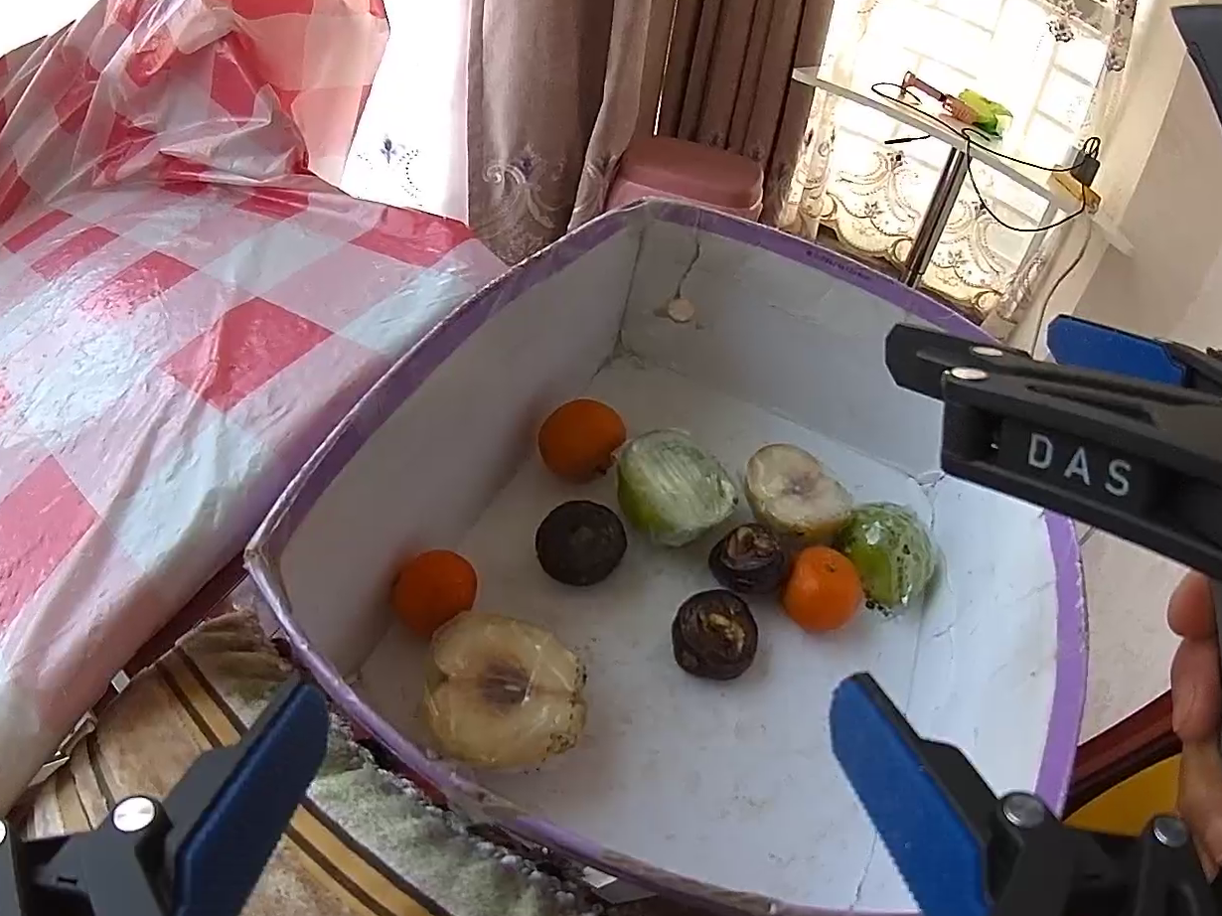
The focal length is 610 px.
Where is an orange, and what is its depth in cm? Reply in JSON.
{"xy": [436, 586], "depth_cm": 23.8}
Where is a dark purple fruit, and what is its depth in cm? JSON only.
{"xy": [580, 541], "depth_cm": 27.3}
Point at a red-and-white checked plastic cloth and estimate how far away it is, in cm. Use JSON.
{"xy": [83, 299], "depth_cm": 22.4}
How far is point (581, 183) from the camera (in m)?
1.007
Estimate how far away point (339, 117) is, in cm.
33.2
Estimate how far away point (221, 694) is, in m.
0.148
